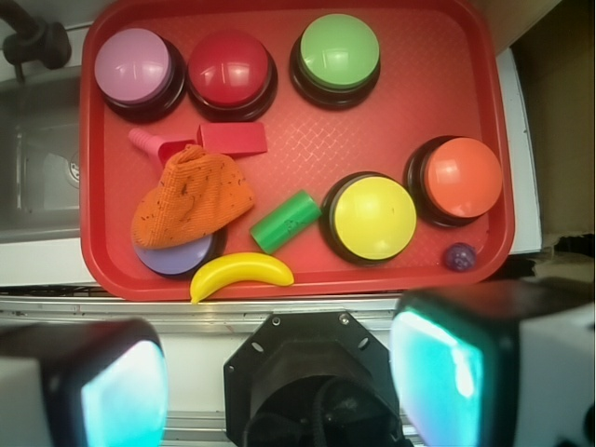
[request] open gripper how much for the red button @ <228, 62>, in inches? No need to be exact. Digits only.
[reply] 3
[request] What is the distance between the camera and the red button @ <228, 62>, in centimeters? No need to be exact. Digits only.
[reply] 26
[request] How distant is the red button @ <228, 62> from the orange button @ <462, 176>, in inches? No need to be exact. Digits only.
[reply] 9
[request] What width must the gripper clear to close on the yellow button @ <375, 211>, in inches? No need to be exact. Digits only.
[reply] 3
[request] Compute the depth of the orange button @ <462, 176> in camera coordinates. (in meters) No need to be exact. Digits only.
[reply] 0.26
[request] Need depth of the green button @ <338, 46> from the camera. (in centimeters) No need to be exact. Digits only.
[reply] 26
